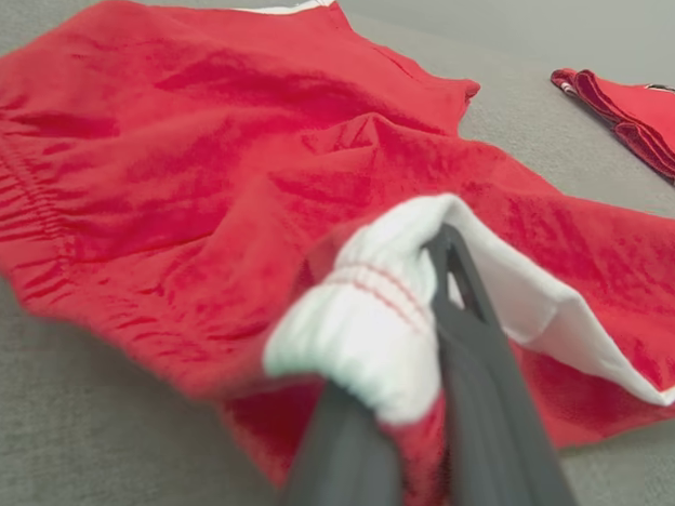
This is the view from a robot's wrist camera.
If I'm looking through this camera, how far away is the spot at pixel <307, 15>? Around 36 centimeters
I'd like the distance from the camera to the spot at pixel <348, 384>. Around 7 centimeters
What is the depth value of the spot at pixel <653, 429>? Around 24 centimeters
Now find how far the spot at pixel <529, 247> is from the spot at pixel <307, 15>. Around 23 centimeters
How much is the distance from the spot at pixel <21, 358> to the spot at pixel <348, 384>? Around 14 centimeters
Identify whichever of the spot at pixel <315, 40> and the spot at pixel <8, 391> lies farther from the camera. The spot at pixel <315, 40>
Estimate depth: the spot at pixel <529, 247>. Around 22 centimeters
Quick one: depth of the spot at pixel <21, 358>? Around 17 centimeters
